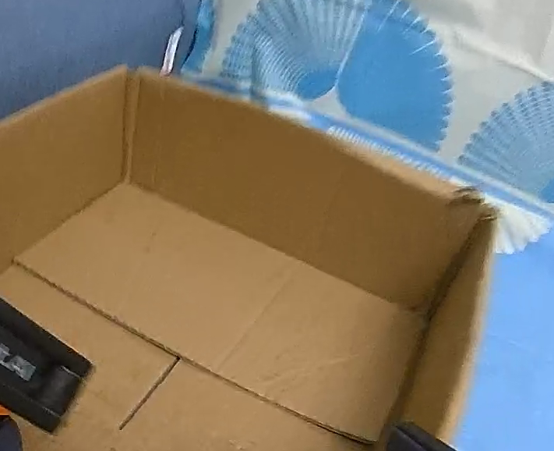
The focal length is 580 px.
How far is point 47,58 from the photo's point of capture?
45.0 centimetres

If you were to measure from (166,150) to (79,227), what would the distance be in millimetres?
88

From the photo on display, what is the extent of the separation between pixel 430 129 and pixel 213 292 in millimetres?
357

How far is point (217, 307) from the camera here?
14.71 inches

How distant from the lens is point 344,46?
2.051ft

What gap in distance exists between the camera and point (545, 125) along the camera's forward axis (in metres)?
0.585

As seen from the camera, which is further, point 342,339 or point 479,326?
point 342,339

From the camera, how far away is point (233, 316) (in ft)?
1.212

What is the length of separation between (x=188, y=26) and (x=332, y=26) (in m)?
0.168

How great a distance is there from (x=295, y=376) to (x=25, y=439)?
0.159 metres

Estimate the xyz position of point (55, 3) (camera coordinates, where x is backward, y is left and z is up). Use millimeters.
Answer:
(-493, 200, 213)

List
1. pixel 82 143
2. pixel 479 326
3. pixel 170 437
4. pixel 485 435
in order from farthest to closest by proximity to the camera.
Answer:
pixel 82 143 > pixel 485 435 > pixel 170 437 > pixel 479 326

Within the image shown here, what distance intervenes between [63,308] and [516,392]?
1.067 ft

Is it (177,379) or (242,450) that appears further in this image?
(177,379)

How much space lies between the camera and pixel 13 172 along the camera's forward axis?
337 millimetres

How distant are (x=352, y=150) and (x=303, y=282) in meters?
0.100

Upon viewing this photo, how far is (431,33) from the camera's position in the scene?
0.595m

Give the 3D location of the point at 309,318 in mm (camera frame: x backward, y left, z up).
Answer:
(-381, -22, -61)

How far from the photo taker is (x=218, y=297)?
1.251 feet

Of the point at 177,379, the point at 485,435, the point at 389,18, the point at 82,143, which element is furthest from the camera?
the point at 389,18

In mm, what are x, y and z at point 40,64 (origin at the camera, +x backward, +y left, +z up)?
(-442, 191, 137)

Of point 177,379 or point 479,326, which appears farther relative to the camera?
point 177,379

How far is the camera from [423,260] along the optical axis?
38.5cm
